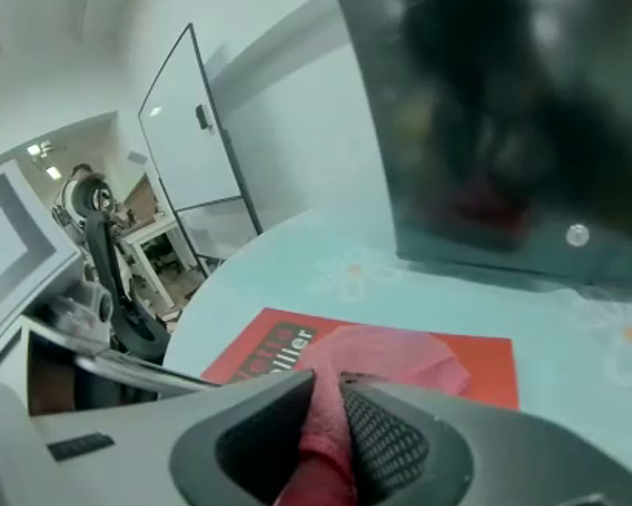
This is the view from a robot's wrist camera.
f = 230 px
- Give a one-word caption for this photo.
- Wiping
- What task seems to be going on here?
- The gripper seems to be wiping a book with a cloth.
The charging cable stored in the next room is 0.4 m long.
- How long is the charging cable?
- 0.4 m
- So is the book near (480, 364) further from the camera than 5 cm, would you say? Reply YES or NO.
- YES
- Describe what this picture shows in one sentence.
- A gripper holds a pinkish-red cloth over a red book on a pale blue table, with a dark glossy panel, a whiteboard and an office chair around it.
